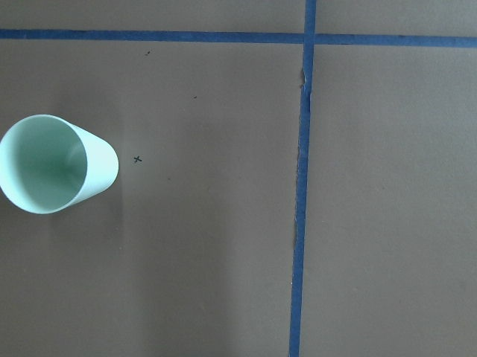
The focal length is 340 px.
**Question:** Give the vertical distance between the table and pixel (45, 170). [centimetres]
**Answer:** approx. 3.0 centimeters

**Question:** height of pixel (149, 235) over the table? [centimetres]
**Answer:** approx. 0.0 centimeters

